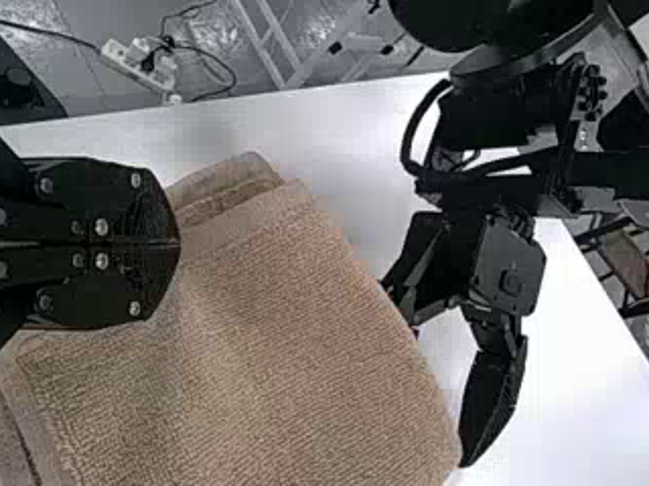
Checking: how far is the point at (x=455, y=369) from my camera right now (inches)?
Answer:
It's about 14.1 in away.
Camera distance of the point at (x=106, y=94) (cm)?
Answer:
The depth is 119.0 cm.
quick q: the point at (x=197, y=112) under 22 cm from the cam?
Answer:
No
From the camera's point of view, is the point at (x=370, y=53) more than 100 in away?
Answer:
No
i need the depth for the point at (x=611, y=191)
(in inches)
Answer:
About 8.4 in.
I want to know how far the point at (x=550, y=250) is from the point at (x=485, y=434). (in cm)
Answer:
Roughly 34.1 cm.
